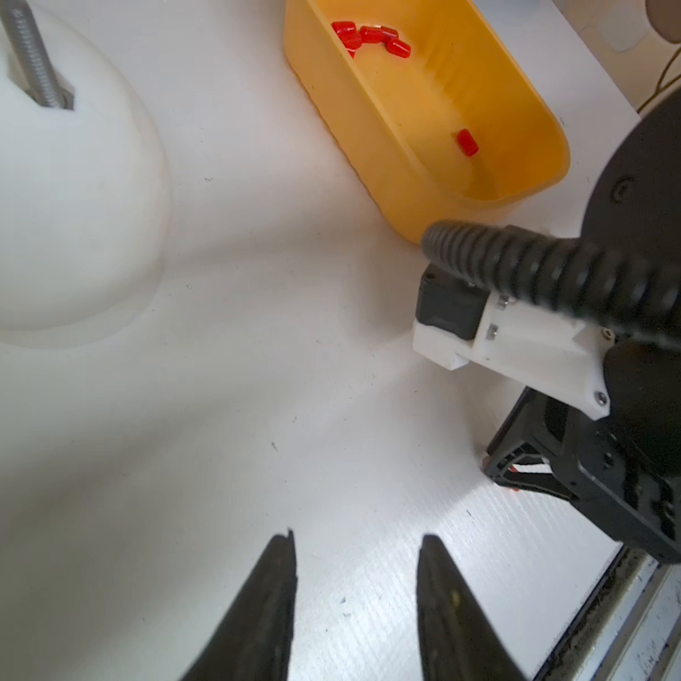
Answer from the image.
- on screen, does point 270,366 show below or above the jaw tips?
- above
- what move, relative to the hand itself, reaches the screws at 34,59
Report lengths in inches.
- left: 3.7 inches; up: 4.2 inches; forward: 2.8 inches
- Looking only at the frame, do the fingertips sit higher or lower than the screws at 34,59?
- lower
